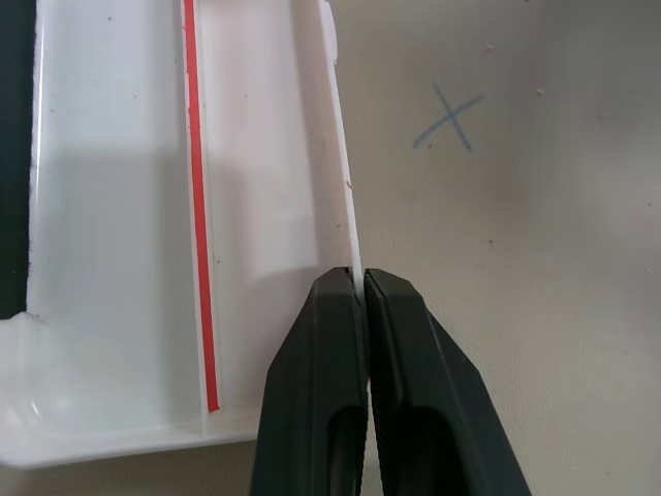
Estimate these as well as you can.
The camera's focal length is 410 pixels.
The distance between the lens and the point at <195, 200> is 11.5 centimetres.
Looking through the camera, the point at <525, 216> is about 11.7 centimetres away.
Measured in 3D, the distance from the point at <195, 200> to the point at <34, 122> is 5.4 centimetres.
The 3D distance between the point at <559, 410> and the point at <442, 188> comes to 6.6 centimetres.
